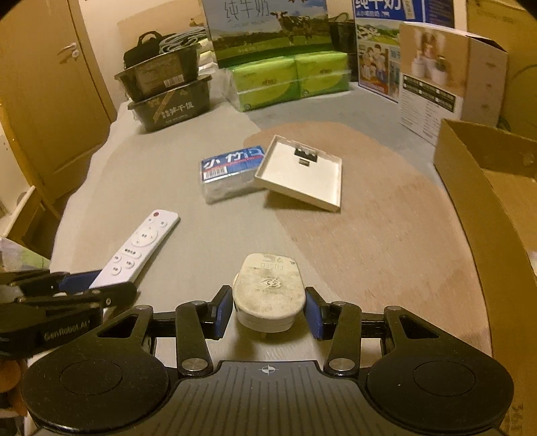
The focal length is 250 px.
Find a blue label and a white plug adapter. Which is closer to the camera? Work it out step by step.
Blue label: at (215, 167), depth ~ 27.3 cm
White plug adapter: at (269, 294), depth ~ 12.6 cm
Depths: 12.6 < 27.3
Answer: white plug adapter
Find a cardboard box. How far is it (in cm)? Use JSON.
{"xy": [453, 71], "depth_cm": 20.0}
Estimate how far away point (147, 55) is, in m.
1.035
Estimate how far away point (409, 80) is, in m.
0.286
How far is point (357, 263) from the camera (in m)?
0.195
